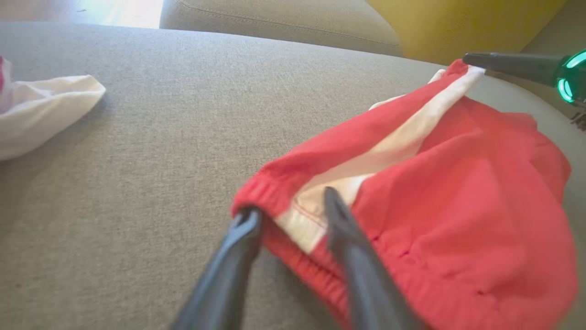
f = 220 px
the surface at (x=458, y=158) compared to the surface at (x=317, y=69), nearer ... The surface at (x=458, y=158).
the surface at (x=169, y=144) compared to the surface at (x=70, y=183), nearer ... The surface at (x=70, y=183).
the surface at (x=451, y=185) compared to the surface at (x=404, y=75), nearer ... The surface at (x=451, y=185).
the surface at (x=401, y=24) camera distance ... 609 millimeters.
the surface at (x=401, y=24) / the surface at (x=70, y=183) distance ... 773 millimeters.
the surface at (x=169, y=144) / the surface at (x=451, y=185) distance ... 179 millimeters.
